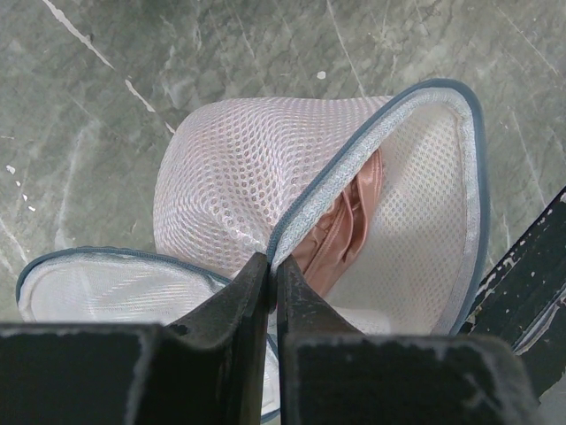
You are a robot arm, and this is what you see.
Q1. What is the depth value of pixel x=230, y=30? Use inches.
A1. 12 in

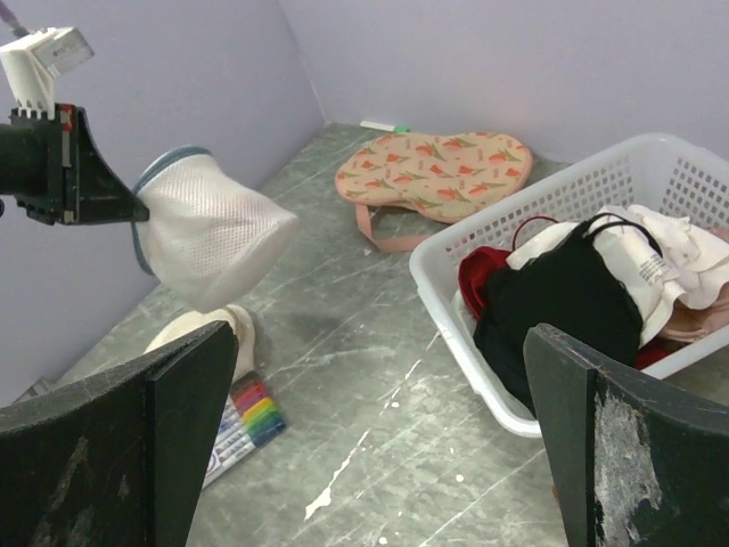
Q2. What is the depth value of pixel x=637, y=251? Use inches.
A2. 17 in

